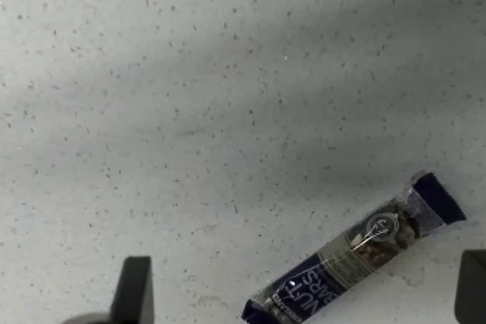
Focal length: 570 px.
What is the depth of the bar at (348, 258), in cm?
38.0
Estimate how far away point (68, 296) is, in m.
0.413
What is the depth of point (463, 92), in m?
0.338
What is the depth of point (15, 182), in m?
0.370
